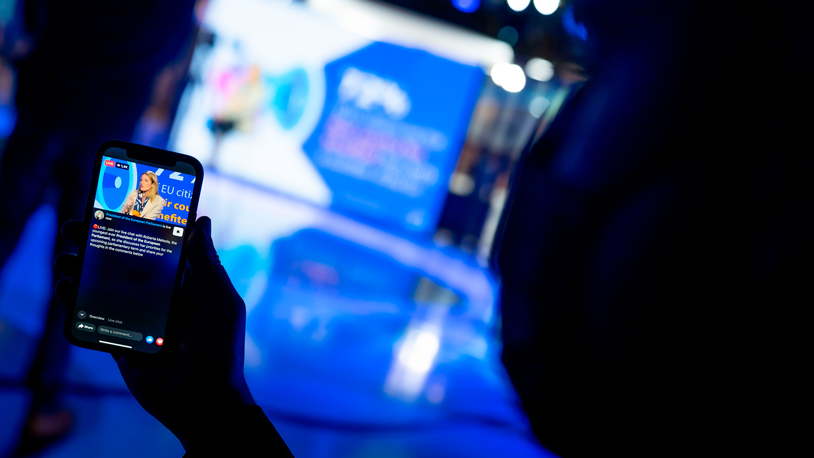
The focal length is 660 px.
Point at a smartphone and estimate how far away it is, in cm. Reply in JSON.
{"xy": [134, 248], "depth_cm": 44.9}
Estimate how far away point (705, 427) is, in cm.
38.1
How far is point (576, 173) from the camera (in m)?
0.39
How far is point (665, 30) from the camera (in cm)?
37.2
